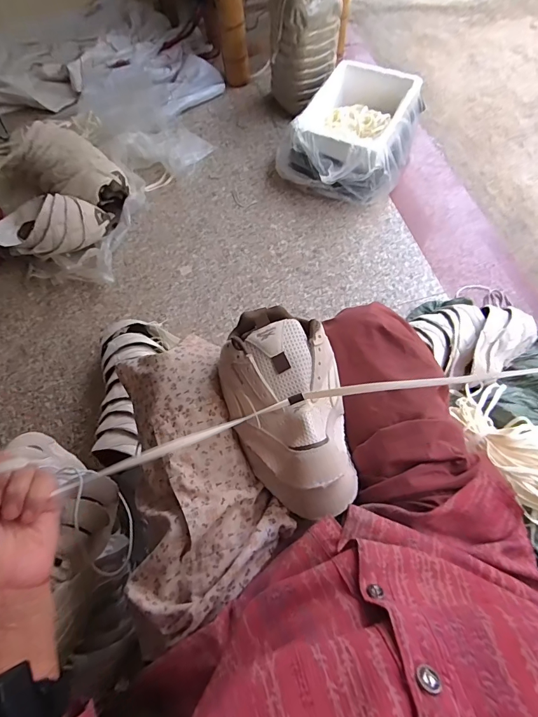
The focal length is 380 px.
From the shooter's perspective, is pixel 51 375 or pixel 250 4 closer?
pixel 51 375

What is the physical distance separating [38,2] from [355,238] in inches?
68.15

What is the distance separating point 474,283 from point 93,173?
41.03 inches

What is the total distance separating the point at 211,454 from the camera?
403 mm

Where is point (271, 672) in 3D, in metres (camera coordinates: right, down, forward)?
(0.001, 0.182, 0.219)

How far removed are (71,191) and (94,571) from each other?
0.95 metres

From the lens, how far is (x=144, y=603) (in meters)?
0.35

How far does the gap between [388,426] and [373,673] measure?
234mm

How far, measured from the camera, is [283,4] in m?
1.03

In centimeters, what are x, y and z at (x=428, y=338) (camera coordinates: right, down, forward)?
(31.7, -4.0, 75.2)

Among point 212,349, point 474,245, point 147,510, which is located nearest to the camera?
point 147,510

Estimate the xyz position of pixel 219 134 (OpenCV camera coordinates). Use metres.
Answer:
(-0.168, -0.753, 1.270)

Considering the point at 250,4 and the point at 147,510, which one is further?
the point at 250,4

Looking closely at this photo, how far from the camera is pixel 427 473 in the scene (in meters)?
0.38

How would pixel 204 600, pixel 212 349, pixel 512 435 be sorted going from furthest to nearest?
1. pixel 512 435
2. pixel 212 349
3. pixel 204 600

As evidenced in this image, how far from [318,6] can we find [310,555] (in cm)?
134.4

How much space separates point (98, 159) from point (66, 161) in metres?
0.09

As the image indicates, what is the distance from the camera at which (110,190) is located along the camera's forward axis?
3.434 feet

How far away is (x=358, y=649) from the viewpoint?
214mm

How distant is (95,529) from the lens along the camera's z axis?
545 millimetres

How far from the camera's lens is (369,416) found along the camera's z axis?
1.378 feet

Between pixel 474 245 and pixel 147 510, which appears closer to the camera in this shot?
pixel 147 510

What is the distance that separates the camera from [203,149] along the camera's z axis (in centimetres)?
121.1
